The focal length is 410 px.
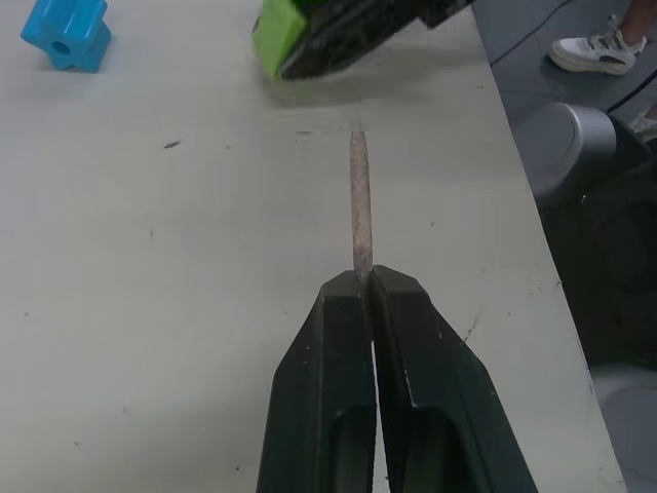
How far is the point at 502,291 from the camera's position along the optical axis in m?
0.163

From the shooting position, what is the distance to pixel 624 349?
0.296 meters

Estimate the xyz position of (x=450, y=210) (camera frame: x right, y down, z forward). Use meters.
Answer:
(0.052, -0.016, 0.177)

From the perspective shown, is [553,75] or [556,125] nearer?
[556,125]

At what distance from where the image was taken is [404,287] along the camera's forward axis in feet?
0.269

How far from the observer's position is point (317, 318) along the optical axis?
0.247ft

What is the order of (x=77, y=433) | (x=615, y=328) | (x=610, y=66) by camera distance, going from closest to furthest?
(x=77, y=433) → (x=615, y=328) → (x=610, y=66)

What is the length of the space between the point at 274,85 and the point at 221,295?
11.2 cm

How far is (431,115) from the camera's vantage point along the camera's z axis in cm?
20.0

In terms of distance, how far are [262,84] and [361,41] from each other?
0.058m

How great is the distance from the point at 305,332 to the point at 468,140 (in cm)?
15.4

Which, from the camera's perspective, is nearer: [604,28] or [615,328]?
[615,328]

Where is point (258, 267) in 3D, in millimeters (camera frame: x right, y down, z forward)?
(-28, 9, 159)

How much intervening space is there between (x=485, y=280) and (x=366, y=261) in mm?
86

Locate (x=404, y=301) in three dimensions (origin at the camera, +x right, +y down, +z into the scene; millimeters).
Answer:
(14, 11, 77)

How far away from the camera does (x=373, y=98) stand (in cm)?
20.3

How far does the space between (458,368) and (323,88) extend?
6.78 inches

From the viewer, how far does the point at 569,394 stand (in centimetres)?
14.8

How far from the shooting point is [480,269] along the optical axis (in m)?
0.166

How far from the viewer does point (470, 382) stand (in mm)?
63

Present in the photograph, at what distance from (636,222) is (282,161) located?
0.259 metres

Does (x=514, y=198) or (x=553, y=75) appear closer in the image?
(x=514, y=198)

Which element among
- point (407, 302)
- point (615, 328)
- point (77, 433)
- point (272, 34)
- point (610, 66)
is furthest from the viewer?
point (610, 66)
